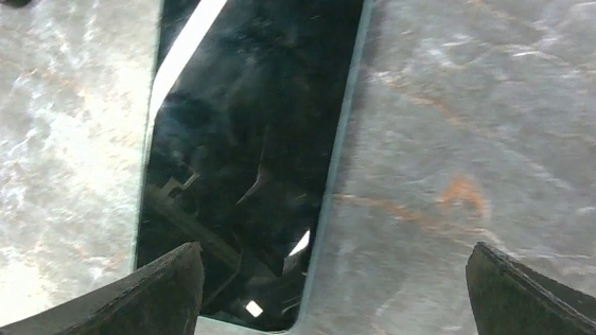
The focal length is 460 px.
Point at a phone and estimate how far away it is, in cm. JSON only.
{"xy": [267, 2], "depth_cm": 16.1}
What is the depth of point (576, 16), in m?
0.157
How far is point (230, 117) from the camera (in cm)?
17.0
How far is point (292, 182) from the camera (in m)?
0.173
